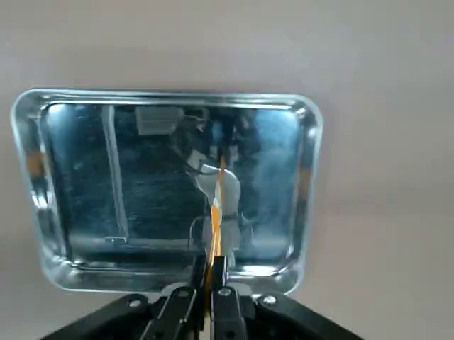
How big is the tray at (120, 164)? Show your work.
True span ≈ 27.0 cm
Opposite edges: (27, 188), (311, 195)
Span in pixels = √((311 - 27)² + (195 - 188)²) = 284 px
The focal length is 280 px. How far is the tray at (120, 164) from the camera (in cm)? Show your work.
Distance from the camera = focal length · true span / span in pixels = 280 · 27.0 / 284 = 26.6 cm
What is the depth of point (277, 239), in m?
0.29
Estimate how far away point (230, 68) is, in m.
0.24
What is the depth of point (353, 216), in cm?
28.1
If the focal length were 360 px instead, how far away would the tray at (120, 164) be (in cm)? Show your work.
Distance from the camera = focal length · true span / span in pixels = 360 · 27.0 / 284 = 34.2 cm
